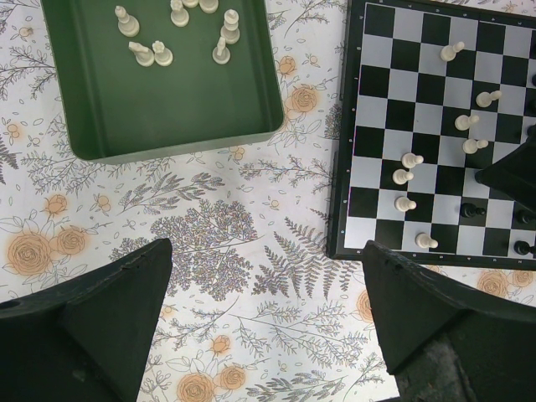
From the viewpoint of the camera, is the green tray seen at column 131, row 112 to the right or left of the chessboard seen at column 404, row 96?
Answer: left
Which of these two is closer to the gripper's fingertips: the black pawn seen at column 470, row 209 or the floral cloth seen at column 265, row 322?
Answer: the floral cloth
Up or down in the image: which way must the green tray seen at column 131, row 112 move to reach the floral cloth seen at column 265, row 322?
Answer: down
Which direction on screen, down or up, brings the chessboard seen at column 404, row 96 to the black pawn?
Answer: down
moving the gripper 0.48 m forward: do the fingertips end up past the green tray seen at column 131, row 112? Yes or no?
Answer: yes
